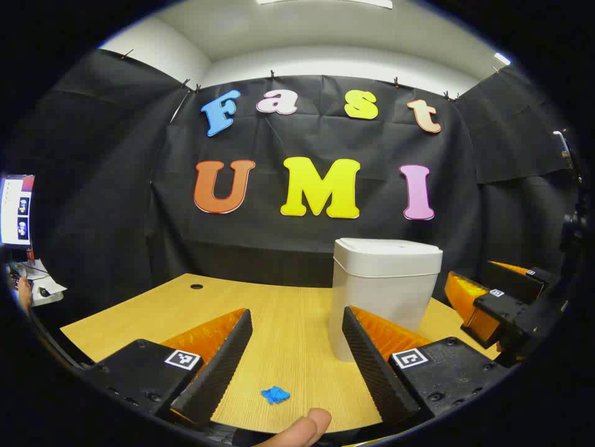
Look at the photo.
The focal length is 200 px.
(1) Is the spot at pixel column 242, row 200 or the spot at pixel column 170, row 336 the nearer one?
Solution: The spot at pixel column 170, row 336
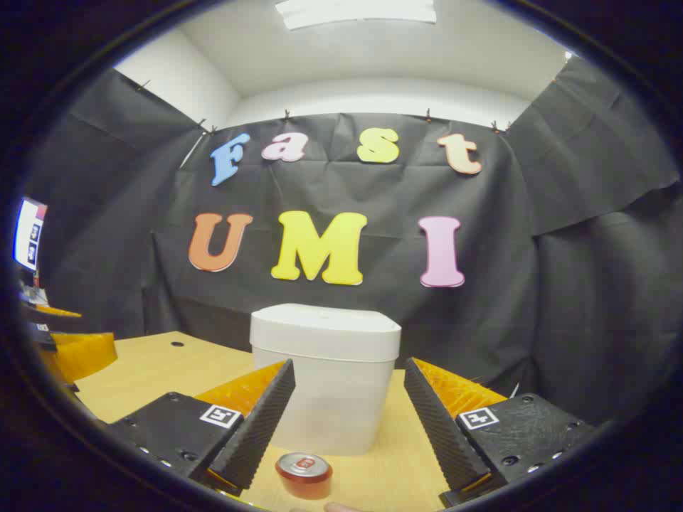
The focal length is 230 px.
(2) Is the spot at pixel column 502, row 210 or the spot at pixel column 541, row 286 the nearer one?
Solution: The spot at pixel column 541, row 286
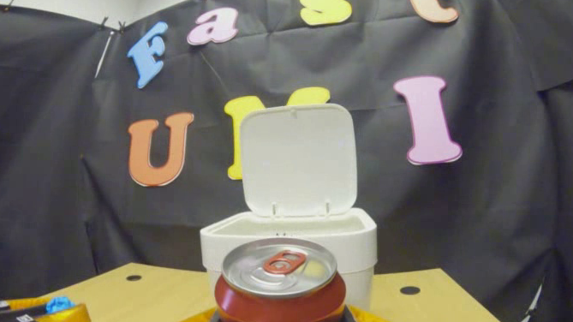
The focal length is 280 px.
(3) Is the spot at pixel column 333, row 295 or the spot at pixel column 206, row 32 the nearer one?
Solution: The spot at pixel column 333, row 295
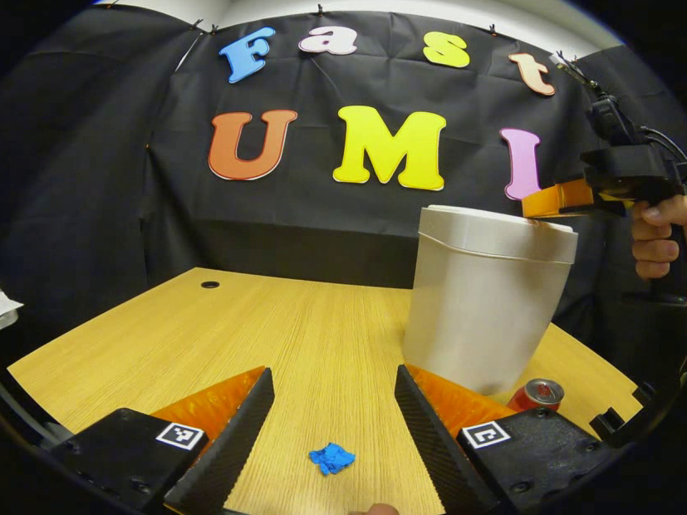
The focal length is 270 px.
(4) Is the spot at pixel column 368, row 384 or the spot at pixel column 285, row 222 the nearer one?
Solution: The spot at pixel column 368, row 384
